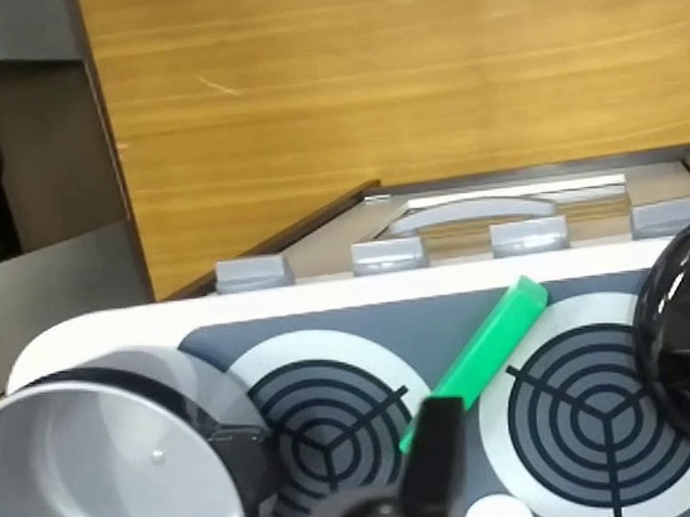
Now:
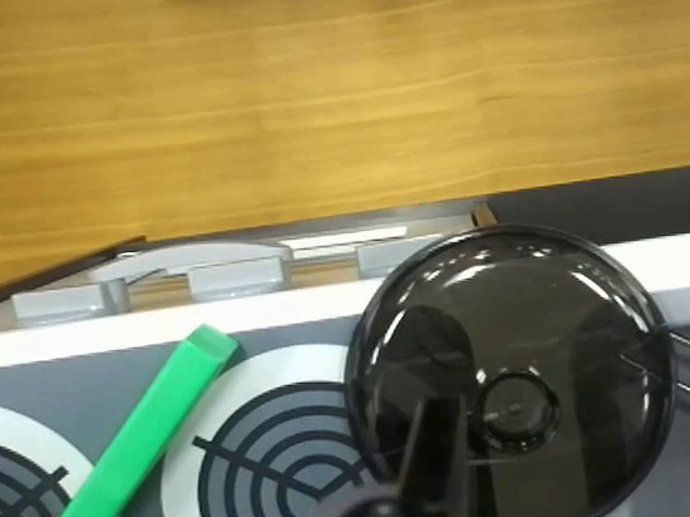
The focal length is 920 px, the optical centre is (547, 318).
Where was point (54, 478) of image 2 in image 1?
[397, 395]
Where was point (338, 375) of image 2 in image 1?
[626, 319]
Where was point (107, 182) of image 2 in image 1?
[350, 130]
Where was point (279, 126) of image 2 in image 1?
[500, 77]
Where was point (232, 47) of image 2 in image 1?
[461, 4]
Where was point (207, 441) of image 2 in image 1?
[517, 369]
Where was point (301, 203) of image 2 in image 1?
[517, 150]
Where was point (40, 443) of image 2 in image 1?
[389, 367]
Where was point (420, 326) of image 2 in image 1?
out of view
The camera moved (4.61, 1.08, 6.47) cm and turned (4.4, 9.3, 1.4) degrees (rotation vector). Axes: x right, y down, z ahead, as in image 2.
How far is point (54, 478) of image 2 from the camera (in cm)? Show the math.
Same point in image 1: (397, 395)
Lens distortion: small
Corrected for the turn = (397, 395) rotated by (-4.4, -9.3, -1.4) degrees = (239, 477)
Disparity in x = 239 − 54 = 185 px
Pixels from centre = 239 − 547 = -308 px
Depth = (focal length × move right − pixels from centre × move ahead) / disparity = (920 × 4.61 − (-308) × 6.47) / 185 = (4241.2 − (-1992.76)) / 185 = 6233.96 / 185 = 33.7 cm
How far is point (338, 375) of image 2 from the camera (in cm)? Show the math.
Same point in image 1: (626, 319)
Lens distortion: small
Corrected for the turn = (626, 319) rotated by (-4.4, -9.3, -1.4) degrees = (477, 390)
Disparity in x = 477 − 338 = 139 px
Pixels from centre = 477 − 547 = -70 px
Depth = (focal length × move right − pixels from centre × move ahead) / disparity = (920 × 4.61 − (-70) × 6.47) / 139 = (4241.2 − (-452.9)) / 139 = 4694.1 / 139 = 33.8 cm
